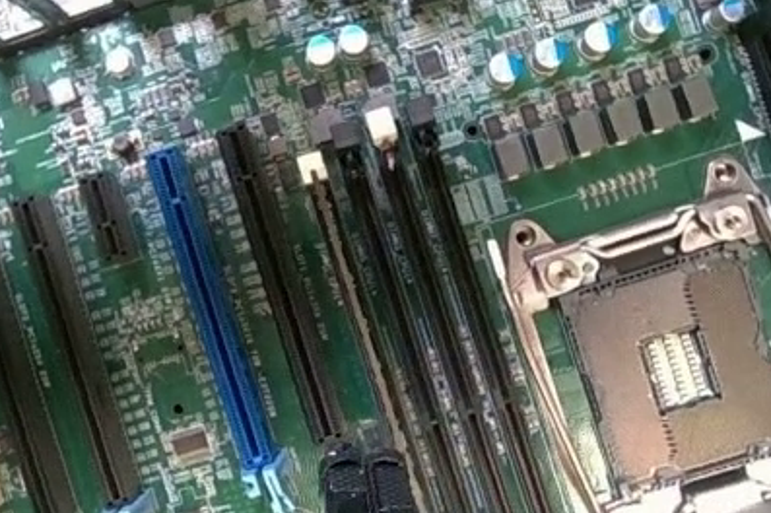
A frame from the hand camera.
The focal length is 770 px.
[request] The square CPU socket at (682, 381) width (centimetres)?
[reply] 4.7 centimetres
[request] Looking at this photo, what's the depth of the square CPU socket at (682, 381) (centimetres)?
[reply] 20.6 centimetres
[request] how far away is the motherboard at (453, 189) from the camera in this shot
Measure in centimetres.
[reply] 21.2 centimetres
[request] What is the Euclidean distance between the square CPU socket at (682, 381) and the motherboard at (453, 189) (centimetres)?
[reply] 8.1 centimetres
